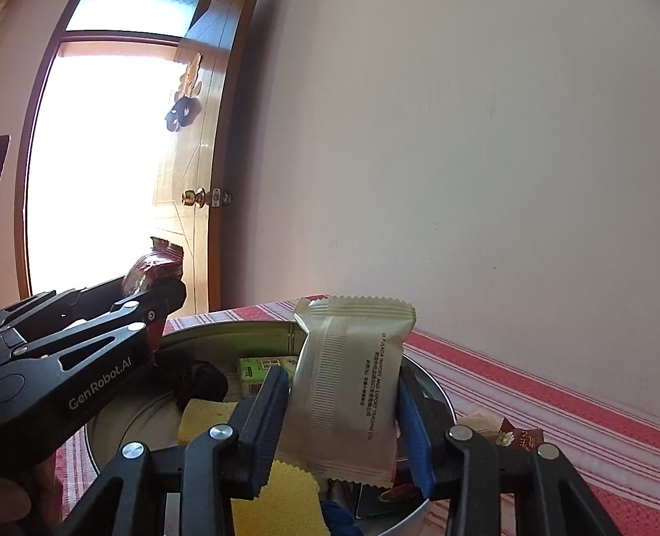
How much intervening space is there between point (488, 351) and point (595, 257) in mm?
215

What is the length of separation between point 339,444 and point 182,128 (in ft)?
4.03

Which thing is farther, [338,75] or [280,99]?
[280,99]

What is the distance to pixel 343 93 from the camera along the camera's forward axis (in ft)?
1.96

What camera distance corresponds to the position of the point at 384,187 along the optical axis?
54.0 centimetres

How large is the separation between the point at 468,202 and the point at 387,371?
0.39 meters

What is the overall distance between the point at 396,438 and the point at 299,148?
72.5 centimetres

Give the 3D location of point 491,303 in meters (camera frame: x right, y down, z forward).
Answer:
(0.236, 0.048, 0.403)

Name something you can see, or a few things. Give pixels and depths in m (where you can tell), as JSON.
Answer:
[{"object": "cream snack packet", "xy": [352, 390], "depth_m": 0.102}, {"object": "round metal tin", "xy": [414, 524]}, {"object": "green box", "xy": [260, 367]}, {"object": "striped tablecloth", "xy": [608, 449]}]

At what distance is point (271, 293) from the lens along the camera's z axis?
839mm

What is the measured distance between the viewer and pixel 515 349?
1.226ft

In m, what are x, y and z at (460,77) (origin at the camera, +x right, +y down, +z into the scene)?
(0.208, -0.317, 0.400)

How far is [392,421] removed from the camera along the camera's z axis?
0.314 feet

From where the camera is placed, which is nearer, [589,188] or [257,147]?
[589,188]

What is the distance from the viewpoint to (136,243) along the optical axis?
1340mm

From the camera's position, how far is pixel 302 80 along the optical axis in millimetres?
704

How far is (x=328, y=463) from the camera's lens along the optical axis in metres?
0.09

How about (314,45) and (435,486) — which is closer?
(435,486)
